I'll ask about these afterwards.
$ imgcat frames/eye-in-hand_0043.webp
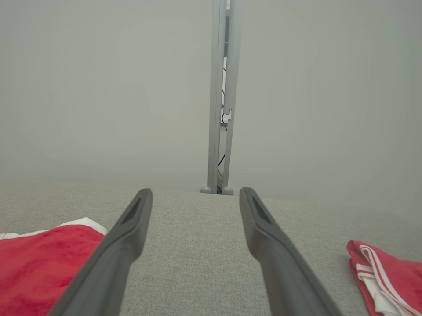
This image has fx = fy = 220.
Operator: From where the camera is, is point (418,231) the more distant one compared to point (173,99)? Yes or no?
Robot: no
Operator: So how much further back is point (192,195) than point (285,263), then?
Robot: 36.7 cm
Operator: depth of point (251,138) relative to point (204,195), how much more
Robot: 26.1 cm
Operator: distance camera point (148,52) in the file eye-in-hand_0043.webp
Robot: 61.5 cm
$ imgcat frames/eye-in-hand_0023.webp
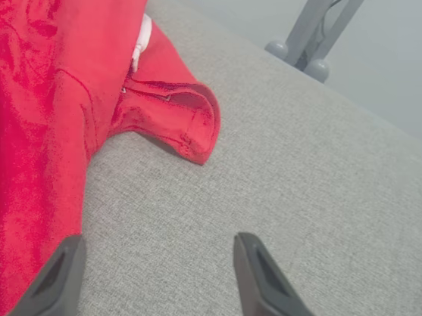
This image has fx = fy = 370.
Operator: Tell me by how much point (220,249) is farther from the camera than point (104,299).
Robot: 4.0 cm
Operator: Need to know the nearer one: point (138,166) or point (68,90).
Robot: point (68,90)
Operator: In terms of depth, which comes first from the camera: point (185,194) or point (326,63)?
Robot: point (185,194)
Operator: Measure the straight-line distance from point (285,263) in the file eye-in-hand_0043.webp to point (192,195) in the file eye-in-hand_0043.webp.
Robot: 37.4 cm
